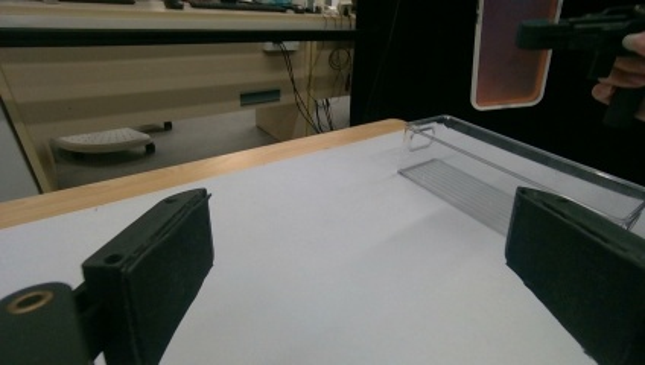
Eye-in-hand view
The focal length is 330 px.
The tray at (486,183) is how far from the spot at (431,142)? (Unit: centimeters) Close to 9.4 centimeters.
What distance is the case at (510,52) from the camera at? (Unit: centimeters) Somewhere near 34.5 centimeters.
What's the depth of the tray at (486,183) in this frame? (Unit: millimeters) Approximately 455 millimeters.
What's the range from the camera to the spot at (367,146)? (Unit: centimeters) The depth is 55.6 centimeters.
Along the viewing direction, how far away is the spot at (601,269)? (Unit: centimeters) Depth: 6.7 centimeters.
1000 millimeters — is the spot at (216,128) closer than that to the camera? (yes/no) no
